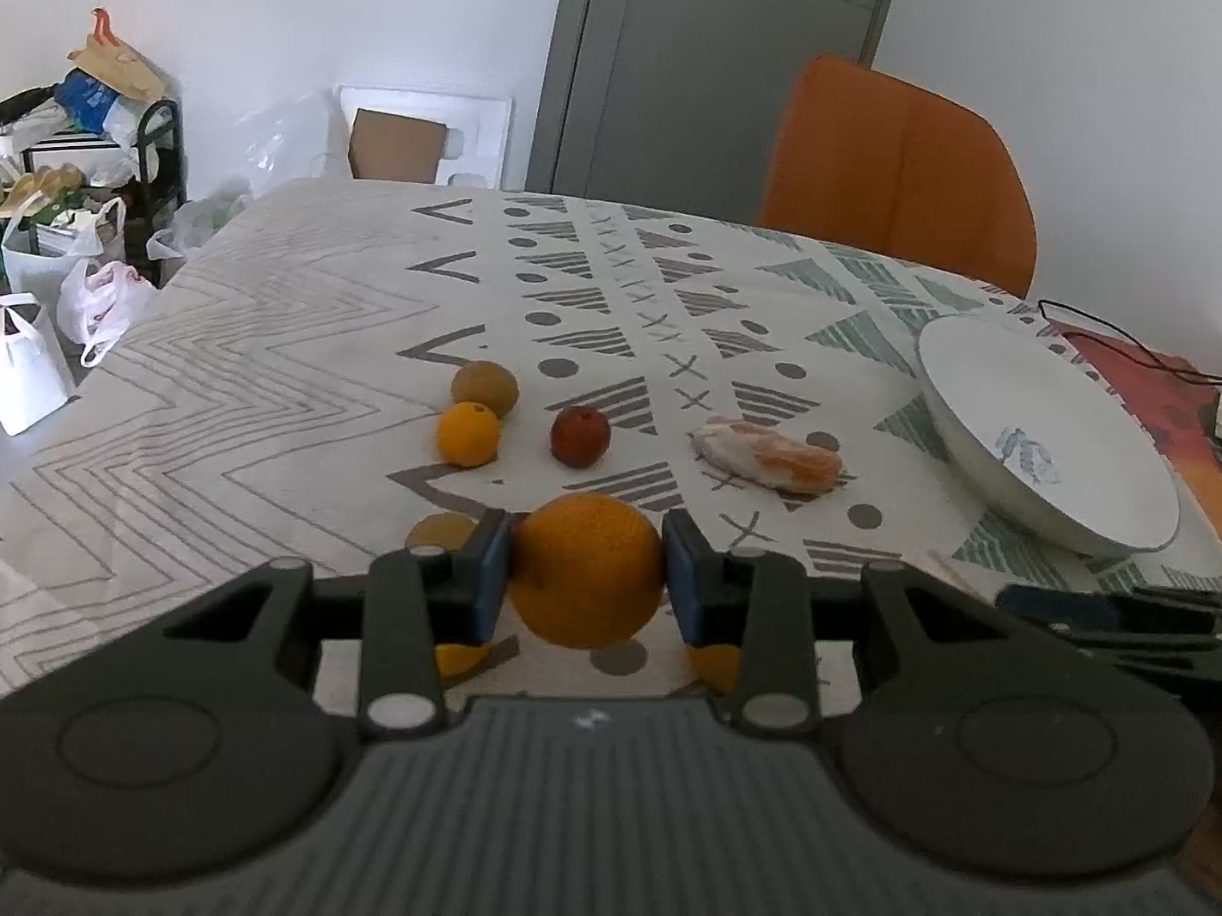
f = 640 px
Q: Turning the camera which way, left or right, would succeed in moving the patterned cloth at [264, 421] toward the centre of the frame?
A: left
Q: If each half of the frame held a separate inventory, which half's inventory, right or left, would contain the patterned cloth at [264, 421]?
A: left
